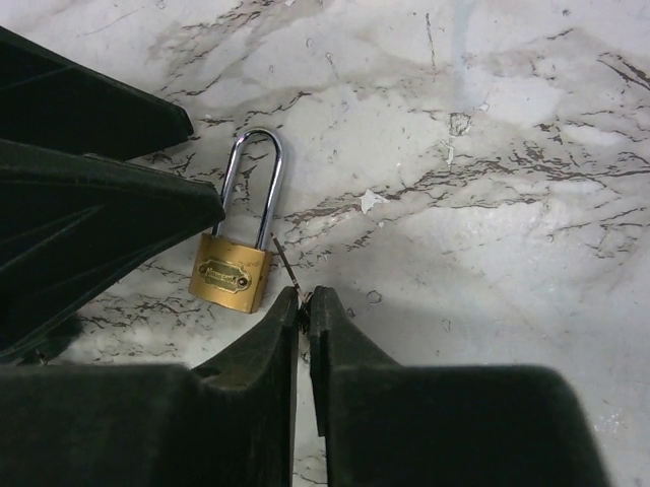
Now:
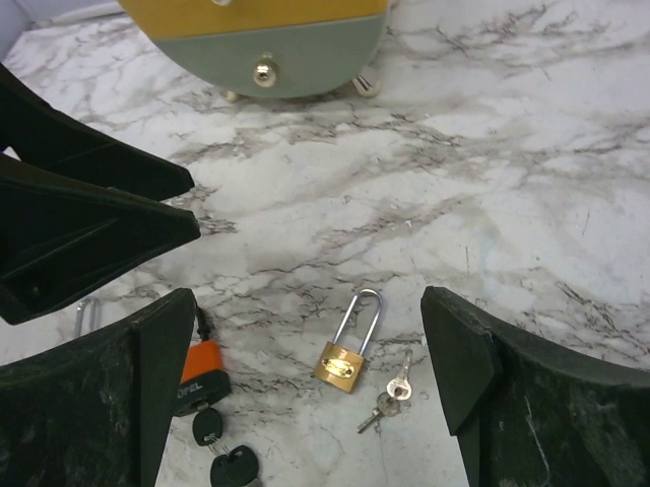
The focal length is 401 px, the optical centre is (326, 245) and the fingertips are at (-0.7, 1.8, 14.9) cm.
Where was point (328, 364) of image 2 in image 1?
[207, 274]
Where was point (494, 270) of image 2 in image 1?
[481, 52]
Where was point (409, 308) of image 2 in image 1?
[334, 152]
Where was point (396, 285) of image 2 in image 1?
[306, 112]
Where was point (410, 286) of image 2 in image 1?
[331, 110]
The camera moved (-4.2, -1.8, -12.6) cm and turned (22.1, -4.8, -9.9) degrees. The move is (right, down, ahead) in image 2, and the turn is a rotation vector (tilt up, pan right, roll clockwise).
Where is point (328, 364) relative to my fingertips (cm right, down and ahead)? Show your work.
Match in image 1: (207, 274)
Lens distortion: small
Without the rotation = (207, 274) rotated by (-22.1, 4.8, 9.9) degrees = (216, 418)
Shift in x = 216 - 328 = -112 px
Pixels from centre = 216 - 326 = -110 px
Depth = (focal length · move right - pixels from centre · move ahead) / shift = (401 · (-4.2) - (-110) · (-12.6)) / (-112) = (-1684.2 - 1386) / (-112) = -3070.2 / (-112) = 27.4 cm
Right of the camera = (x - centre x) · depth / focal length = (328 - 326) · 27.4 / 401 = 0.1 cm
Down from the camera = (y - centre y) · depth / focal length = (364 - 245) · 27.4 / 401 = 8.1 cm
Offset = (right, down, depth) - fingertips = (0.1, 8.1, 27.4) - (-0.7, 1.8, 14.9) = (0.8, 6.3, 12.5) cm
Is that point where the fingertips would close? no
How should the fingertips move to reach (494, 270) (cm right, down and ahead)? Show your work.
Match in image 1: (481, 52)
Lens distortion: small
Without the rotation = (481, 52) rotated by (-22.1, 4.8, 9.9) degrees = (522, 245)
Shift in x = 522 - 494 = 28 px
Pixels from centre = 522 - 326 = 196 px
Depth = (focal length · move right - pixels from centre · move ahead) / shift = (401 · (-4.2) - 196 · (-12.6)) / 28 = (-1684.2 - (-2469.6)) / 28 = 785.4 / 28 = 28.1 cm
Right of the camera = (x - centre x) · depth / focal length = (494 - 326) · 28.1 / 401 = 11.8 cm
Down from the camera = (y - centre y) · depth / focal length = (270 - 245) · 28.1 / 401 = 1.8 cm
Offset = (right, down, depth) - fingertips = (11.8, 1.8, 28.1) - (-0.7, 1.8, 14.9) = (12.5, 0.0, 13.2) cm
Is that point where the fingertips would close? no
